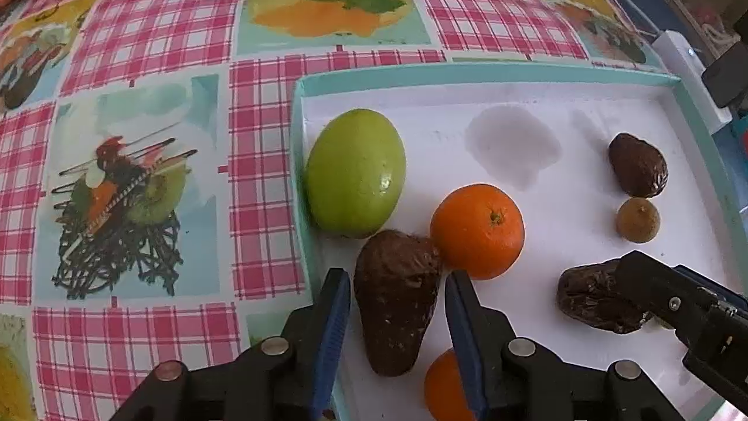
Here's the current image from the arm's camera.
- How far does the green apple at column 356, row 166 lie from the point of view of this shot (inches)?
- 5.0 inches.
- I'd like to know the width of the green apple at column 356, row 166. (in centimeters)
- 3.7 centimeters.
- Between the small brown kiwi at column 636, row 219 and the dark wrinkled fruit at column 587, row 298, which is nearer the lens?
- The dark wrinkled fruit.
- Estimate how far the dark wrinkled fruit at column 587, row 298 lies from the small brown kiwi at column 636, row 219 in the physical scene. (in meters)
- 0.059 meters.
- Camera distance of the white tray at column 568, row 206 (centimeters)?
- 17.7 centimeters.
